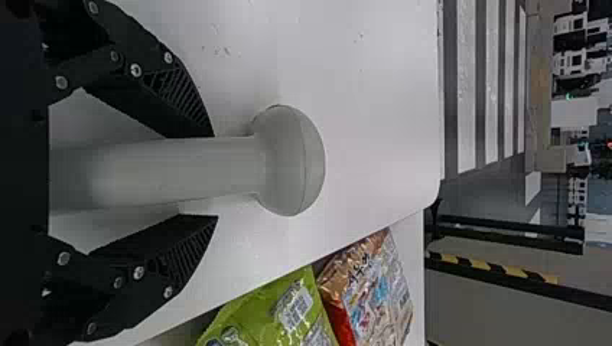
Of the point at (498,108) and the point at (526,283), the lower depth value goes to the point at (526,283).
In camera coordinates, the point at (172,211) has a depth of 187 mm.
distance from the point at (498,108) to the point at (455,172) is roughly 1709 mm
In this photo, of the point at (2,142) and the point at (455,172), the more distant one is the point at (455,172).
The point at (283,317) appears at a camera distance of 265 mm.
